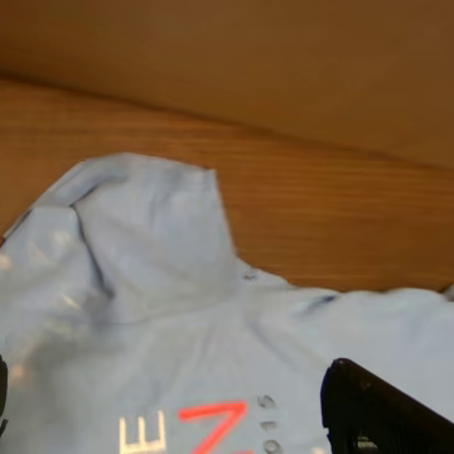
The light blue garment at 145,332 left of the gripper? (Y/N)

Y

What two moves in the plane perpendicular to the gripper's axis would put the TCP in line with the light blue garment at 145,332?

1.5 cm to the left, then 12.4 cm down

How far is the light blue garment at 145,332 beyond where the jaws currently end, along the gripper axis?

16.0 cm

